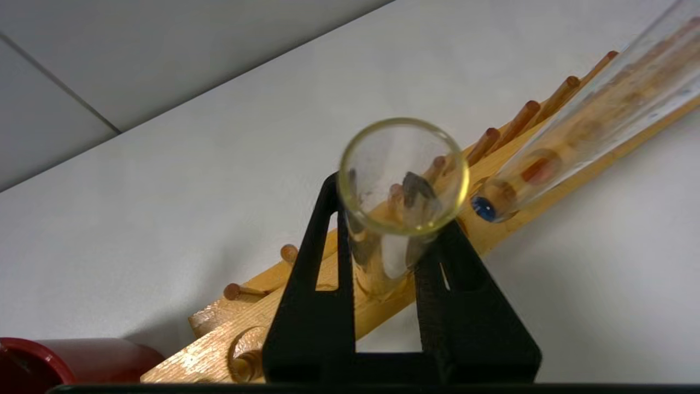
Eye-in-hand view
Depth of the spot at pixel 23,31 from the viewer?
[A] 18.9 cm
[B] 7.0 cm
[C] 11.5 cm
A
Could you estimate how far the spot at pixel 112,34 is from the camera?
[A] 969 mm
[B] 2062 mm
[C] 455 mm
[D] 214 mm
D
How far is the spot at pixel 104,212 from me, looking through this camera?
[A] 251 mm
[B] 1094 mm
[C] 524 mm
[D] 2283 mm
A
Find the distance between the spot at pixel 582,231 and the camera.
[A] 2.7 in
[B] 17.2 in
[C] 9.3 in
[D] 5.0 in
C
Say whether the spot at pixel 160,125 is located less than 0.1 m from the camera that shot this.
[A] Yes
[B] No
B
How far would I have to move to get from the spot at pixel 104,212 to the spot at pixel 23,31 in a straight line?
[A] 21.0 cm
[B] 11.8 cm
B
